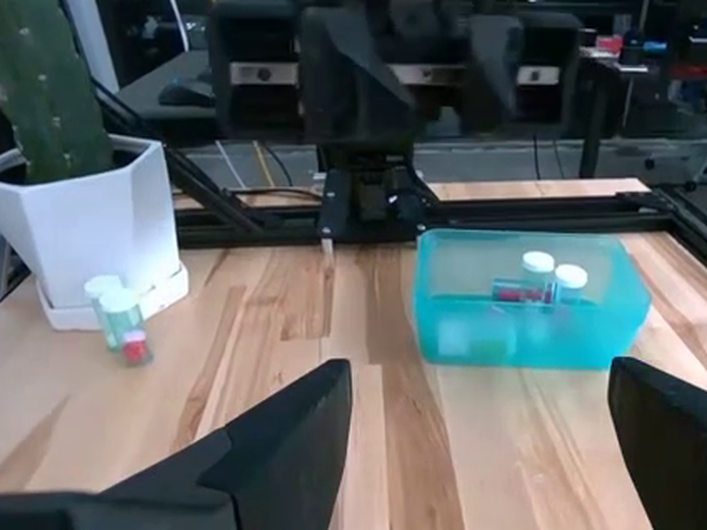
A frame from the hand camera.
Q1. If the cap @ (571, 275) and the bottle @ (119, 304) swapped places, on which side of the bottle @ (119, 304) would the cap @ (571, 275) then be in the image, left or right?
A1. left

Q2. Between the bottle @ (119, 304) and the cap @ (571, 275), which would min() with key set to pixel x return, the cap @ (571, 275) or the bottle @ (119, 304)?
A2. the bottle

